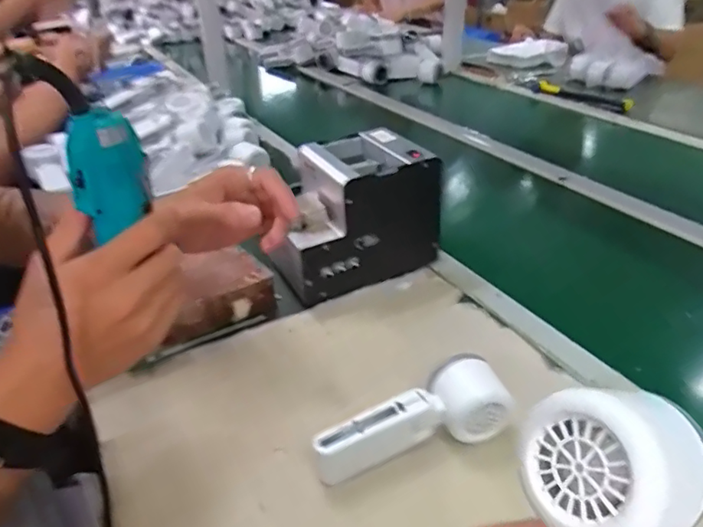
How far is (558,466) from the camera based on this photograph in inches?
8.46

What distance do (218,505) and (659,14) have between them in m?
1.739

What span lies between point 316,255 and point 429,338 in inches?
5.90

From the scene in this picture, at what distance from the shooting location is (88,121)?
0.342 meters

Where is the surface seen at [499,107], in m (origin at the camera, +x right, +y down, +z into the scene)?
(0.406, -0.427, 1.515)

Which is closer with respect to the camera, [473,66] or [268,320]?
[268,320]

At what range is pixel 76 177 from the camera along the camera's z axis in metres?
0.354

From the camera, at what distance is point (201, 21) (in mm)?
1933

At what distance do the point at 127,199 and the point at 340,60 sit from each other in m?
1.269

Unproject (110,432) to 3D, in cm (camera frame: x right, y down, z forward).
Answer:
(-20.9, 14.7, 48.1)

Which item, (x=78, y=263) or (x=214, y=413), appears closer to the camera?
(x=78, y=263)

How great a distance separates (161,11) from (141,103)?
3.634ft

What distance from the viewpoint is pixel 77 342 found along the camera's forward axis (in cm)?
36.9

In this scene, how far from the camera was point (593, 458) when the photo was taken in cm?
20.5

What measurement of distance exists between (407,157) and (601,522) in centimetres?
46.6

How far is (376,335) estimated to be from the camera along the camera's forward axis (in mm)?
590

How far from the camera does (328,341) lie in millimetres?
589

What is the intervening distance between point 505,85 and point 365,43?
41.6 centimetres

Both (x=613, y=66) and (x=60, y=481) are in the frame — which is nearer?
(x=60, y=481)

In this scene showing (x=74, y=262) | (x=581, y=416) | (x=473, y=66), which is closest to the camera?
(x=581, y=416)

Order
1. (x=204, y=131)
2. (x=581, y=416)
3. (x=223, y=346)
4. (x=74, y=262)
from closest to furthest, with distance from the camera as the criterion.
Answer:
(x=581, y=416)
(x=74, y=262)
(x=223, y=346)
(x=204, y=131)

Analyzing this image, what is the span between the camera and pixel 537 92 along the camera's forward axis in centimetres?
130.8

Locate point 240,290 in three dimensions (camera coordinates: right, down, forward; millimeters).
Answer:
(-122, 30, 611)
